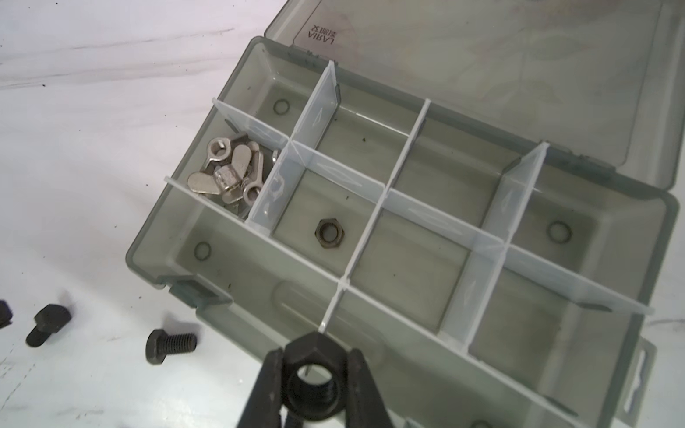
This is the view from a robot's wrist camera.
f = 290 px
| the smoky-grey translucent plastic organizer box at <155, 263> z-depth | 22.4cm. |
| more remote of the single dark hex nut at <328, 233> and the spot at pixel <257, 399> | The single dark hex nut at <328, 233>. |
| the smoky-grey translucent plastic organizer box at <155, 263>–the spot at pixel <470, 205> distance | 25.2cm. |
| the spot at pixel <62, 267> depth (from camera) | 25.3cm. |
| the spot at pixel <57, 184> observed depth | 26.9cm. |
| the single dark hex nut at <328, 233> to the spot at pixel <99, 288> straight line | 21.4cm. |
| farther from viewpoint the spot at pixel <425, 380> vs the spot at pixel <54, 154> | The spot at pixel <54, 154>. |
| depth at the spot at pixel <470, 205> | 23.8cm. |
